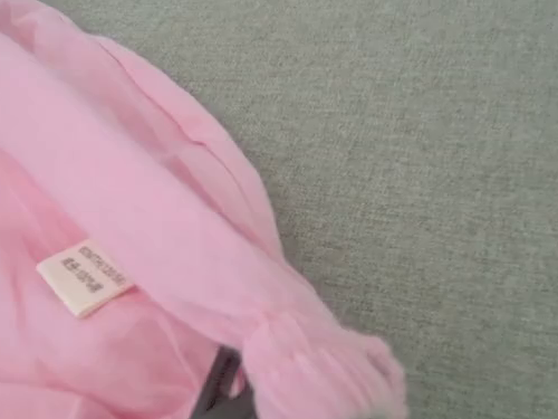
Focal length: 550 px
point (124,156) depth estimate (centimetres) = 16.0
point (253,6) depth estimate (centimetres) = 23.4
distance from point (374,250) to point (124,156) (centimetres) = 7.5
